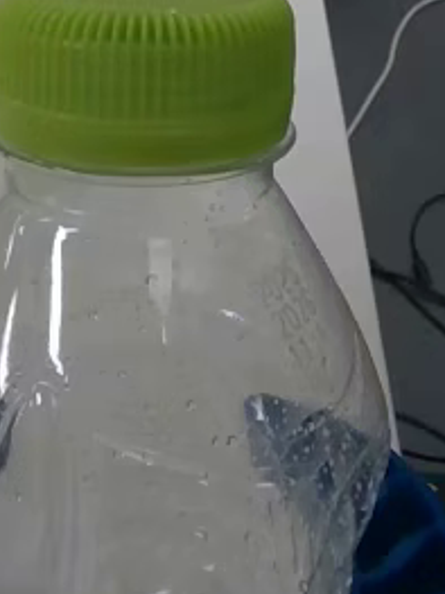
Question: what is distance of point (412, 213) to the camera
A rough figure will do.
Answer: 138 centimeters or so.

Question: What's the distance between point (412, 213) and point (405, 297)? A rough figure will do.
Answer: 16 centimeters

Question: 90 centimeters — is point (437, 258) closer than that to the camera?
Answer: no

